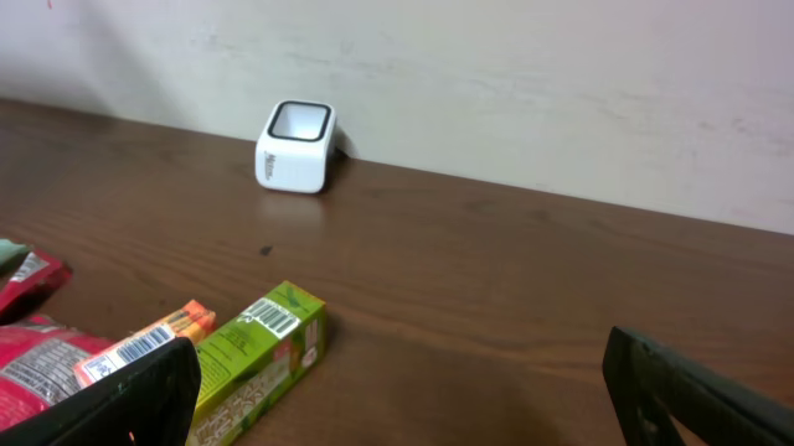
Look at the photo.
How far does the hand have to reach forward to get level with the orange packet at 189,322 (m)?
about 0.122m

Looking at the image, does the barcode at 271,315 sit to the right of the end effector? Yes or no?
no

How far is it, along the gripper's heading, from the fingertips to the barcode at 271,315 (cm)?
about 13.1cm

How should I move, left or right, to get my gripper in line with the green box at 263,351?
left

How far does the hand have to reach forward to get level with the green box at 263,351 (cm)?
about 10.4cm

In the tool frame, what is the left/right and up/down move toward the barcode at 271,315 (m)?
left: 0.077m, down: 0.086m

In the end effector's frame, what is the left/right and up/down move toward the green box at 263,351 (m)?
left: 0.074m, down: 0.090m

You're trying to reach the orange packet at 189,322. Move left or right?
left

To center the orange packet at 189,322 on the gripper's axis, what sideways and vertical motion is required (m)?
left: 0.124m, down: 0.085m

